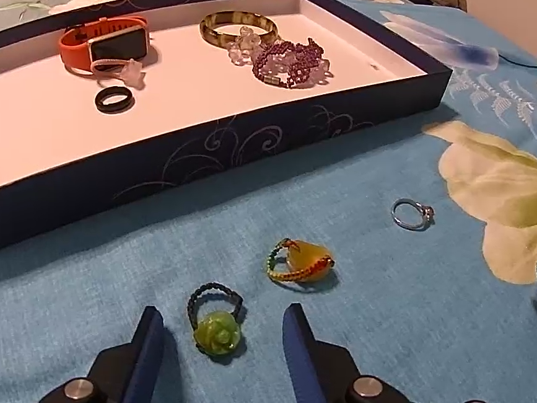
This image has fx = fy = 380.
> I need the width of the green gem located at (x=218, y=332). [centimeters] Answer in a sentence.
The width across the green gem located at (x=218, y=332) works out to 1.5 centimeters.
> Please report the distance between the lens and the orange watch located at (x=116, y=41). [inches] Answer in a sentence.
In this image, the depth of the orange watch located at (x=116, y=41) is roughly 8.8 inches.
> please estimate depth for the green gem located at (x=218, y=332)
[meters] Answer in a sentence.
The depth of the green gem located at (x=218, y=332) is 0.120 meters.
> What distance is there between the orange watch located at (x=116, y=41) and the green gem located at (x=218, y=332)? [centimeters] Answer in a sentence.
distance from the orange watch located at (x=116, y=41) to the green gem located at (x=218, y=332) is roughly 19.7 centimeters
